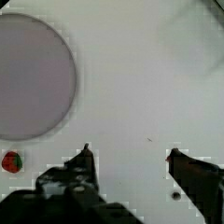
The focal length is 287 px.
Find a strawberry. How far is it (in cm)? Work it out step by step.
Pixel: (12, 161)
Edges: (1, 162), (22, 162)
Size in the image = 22 - 1 = 21 px
Physical size ≈ 3.8 cm
Distance from the camera = focal length × physical size / size in the image = 287 × 3.8 / 21 = 51.9 cm
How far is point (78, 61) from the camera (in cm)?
54.3
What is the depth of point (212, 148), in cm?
55.3
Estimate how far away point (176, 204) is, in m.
0.551
